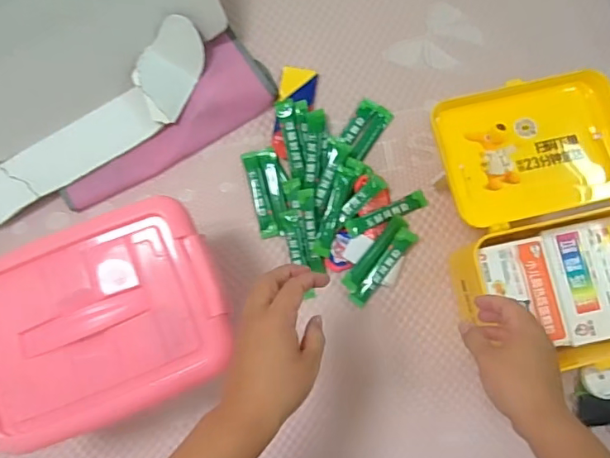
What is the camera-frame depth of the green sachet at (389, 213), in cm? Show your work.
Edges: (347, 230), (425, 197)
Actual size parallel to the image plane ≈ 11.1 cm
Apparent size = √((425 - 347)² + (230 - 197)²) = 85 px
Focal length ≈ 510 px
Distance from the camera = focal length × actual size / apparent size = 510 × 11.1 / 85 = 66.6 cm
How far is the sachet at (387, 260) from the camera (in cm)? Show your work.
Edges: (412, 231), (353, 302)
Actual size parallel to the image plane ≈ 12.1 cm
Apparent size = √((412 - 353)² + (302 - 231)²) = 92 px
Distance from the camera = focal length × actual size / apparent size = 510 × 12.1 / 92 = 67.1 cm
